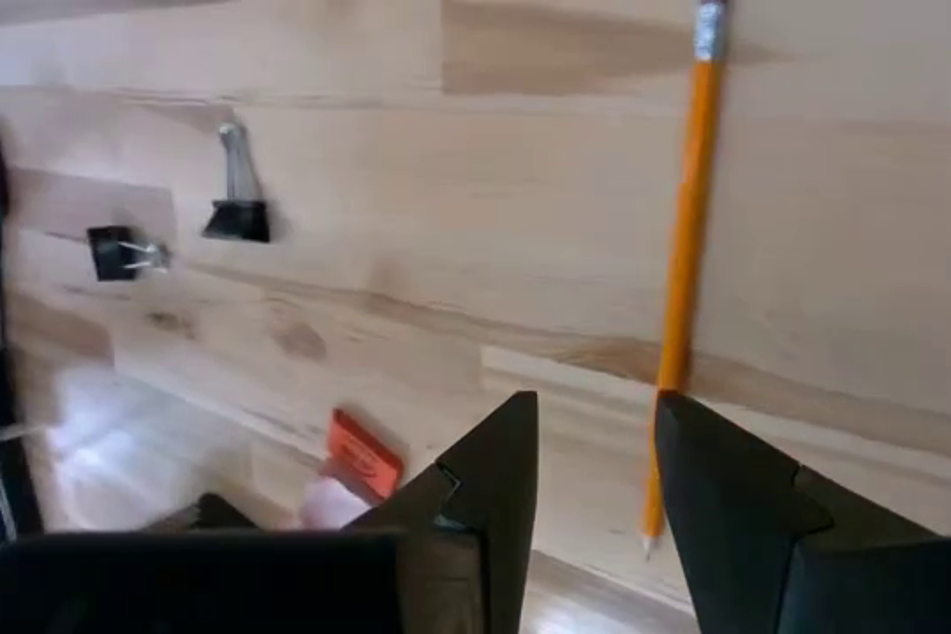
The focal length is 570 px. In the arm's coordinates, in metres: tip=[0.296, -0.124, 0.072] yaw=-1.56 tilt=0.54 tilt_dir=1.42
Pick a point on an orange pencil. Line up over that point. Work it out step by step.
Orange pencil: at (689, 192)
Going straight down, the gripper lands at: (730, 318)
Gap right in the image ≈ -0.015 m
Gap up in the image ≈ 0.039 m
Image right, in the arm's axes = (cos(yaw), sin(yaw)) = (cos(-1.56), sin(-1.56)) = (0.011, -1.000)
Image up, in the arm's axes = (-sin(yaw), cos(yaw)) = (1.000, 0.011)
Move = gap right * image right + gap up * image up = -0.015 * (0.011, -1.000) + 0.039 * (1.000, 0.011) = (0.039, 0.015) m
Target = tip + move = (0.296, -0.124) + (0.039, 0.015) = (0.335, -0.109) m
Distance to move = sqrt(0.039^2 + 0.015^2) = 0.042 m
Lined up to begin with (within 0.02 m)? 0.042 >= 0.02, so no
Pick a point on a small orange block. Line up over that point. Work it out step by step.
Small orange block: at (361, 457)
Going straight down, the gripper lands at: (730, 318)
Gap right in the image ≈ -0.169 m
Gap up in the image ≈ -0.090 m
Image right, in the arm's axes = (cos(yaw), sin(yaw)) = (cos(-1.56), sin(-1.56)) = (0.011, -1.000)
Image up, in the arm's axes = (-sin(yaw), cos(yaw)) = (1.000, 0.011)
Move = gap right * image right + gap up * image up = -0.169 * (0.011, -1.000) + (-0.090) * (1.000, 0.011) = (-0.092, 0.168) m
Target = tip + move = (0.296, -0.124) + (-0.092, 0.168) = (0.204, 0.044) m
Distance to move = sqrt((-0.092)^2 + 0.168^2) = 0.192 m
Lined up to begin with (within 0.02 m)? 0.192 >= 0.02, so no
